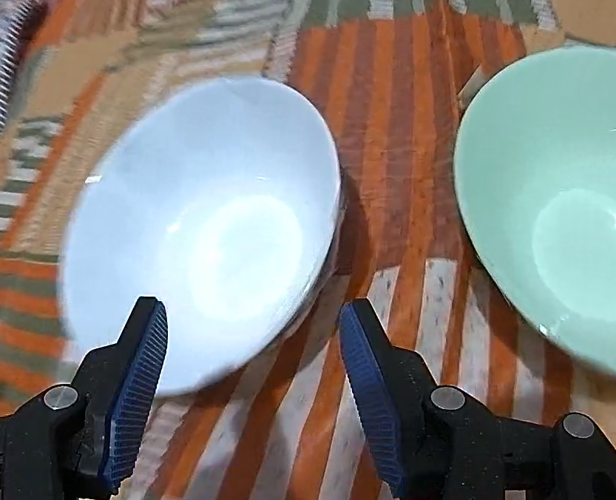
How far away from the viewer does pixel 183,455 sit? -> About 168 mm.
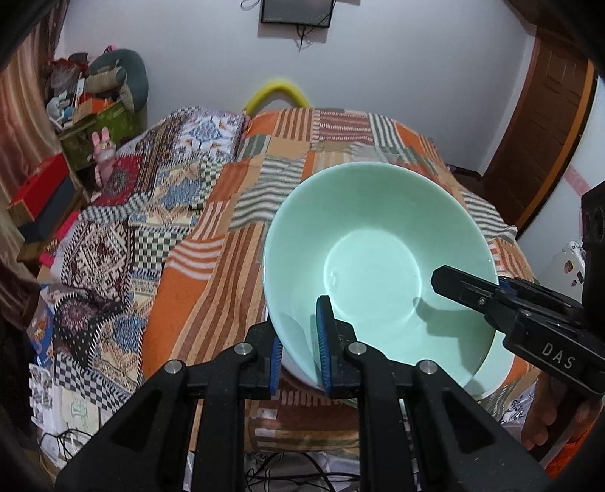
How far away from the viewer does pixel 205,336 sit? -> About 258 mm.
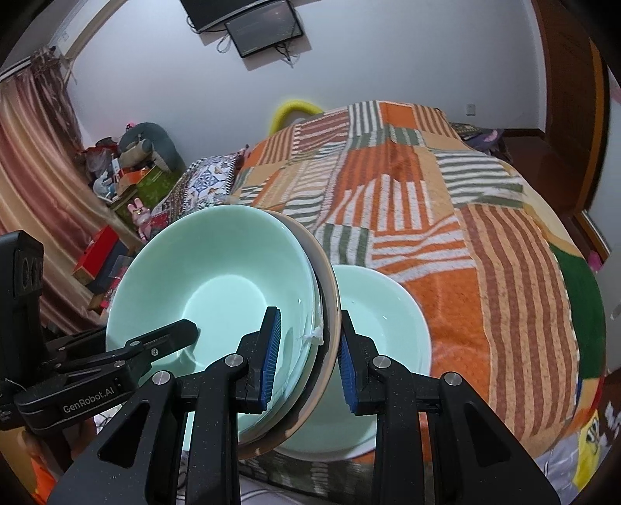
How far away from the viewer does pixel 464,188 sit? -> About 295 mm.
